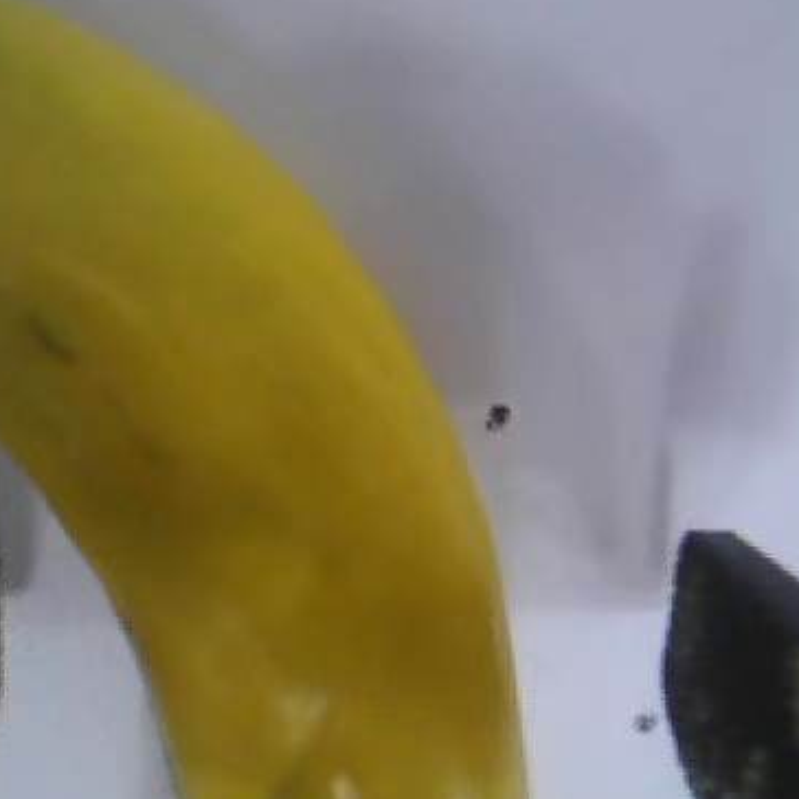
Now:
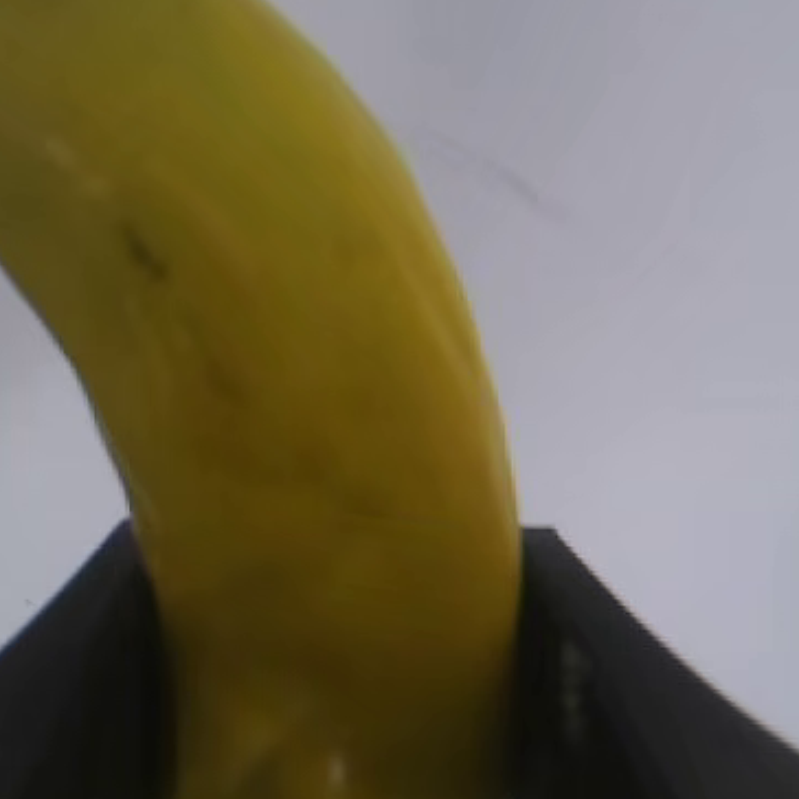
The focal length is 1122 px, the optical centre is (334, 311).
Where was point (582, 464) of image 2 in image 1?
out of view
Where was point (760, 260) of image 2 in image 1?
out of view
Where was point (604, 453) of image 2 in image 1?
out of view
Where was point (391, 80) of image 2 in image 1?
out of view
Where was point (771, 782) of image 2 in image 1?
on the gripper
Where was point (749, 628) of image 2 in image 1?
out of view
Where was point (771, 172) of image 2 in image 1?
out of view
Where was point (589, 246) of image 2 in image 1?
out of view
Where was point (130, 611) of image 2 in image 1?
on the gripper
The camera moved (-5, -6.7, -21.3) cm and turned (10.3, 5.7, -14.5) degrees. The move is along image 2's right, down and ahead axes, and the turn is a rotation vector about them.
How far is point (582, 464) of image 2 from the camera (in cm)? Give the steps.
Same point in image 1: out of view, so can't triangulate
Estimated depth: about 34.6 cm
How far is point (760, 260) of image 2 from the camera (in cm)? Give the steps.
Same point in image 1: out of view, so can't triangulate
Estimated depth: about 35.8 cm
